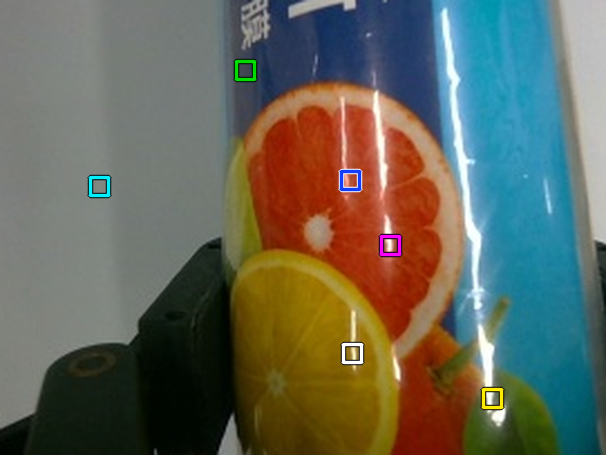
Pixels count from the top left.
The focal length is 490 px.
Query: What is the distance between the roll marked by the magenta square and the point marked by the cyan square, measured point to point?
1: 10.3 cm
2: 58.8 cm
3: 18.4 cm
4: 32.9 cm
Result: 3: 18.4 cm
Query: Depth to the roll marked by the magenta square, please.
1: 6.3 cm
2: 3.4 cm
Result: 1: 6.3 cm
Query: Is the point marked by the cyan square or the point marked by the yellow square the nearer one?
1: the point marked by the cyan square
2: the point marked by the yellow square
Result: 2: the point marked by the yellow square
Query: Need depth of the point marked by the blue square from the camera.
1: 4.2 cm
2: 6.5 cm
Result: 2: 6.5 cm
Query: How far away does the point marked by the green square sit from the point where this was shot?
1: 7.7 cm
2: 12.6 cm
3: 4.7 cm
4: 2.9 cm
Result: 1: 7.7 cm
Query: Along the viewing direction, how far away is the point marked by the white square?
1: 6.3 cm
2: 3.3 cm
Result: 1: 6.3 cm
